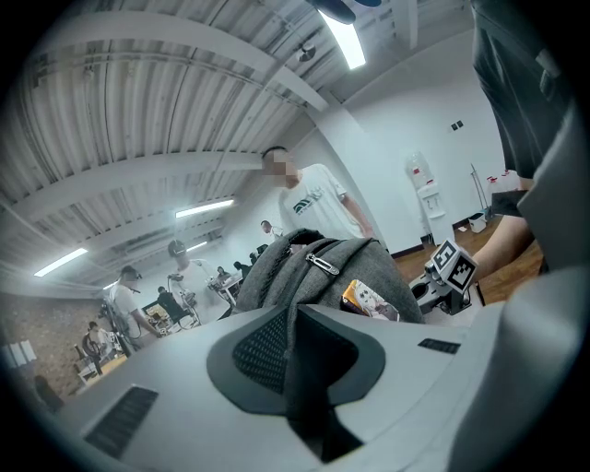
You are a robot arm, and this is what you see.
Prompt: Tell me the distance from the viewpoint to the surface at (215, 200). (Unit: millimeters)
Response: ~3489 millimeters

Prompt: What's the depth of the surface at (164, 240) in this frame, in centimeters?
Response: ~298.1 centimeters

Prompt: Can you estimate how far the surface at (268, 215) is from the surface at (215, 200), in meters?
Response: ~1.566 meters

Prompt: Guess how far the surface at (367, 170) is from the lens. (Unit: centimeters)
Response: ~191.8 centimeters

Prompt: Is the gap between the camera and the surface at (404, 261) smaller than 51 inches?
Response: no

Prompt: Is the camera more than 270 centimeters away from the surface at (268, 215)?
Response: yes

